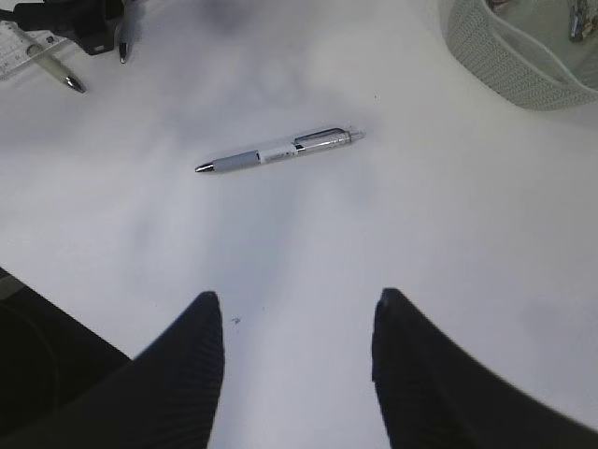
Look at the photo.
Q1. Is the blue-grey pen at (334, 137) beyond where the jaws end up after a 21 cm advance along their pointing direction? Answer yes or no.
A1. Yes

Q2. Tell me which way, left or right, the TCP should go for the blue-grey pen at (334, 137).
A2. Right

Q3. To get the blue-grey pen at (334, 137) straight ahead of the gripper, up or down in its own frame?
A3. Down

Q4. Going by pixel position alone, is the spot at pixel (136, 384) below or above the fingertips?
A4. Below

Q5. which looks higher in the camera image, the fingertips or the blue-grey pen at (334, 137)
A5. The blue-grey pen at (334, 137)

